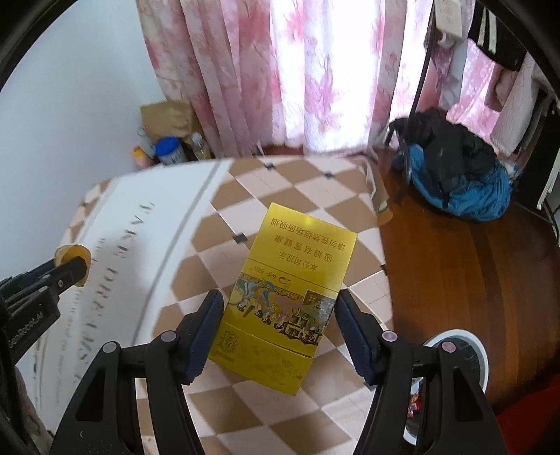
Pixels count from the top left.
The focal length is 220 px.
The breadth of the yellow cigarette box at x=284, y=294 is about 5.1 cm.
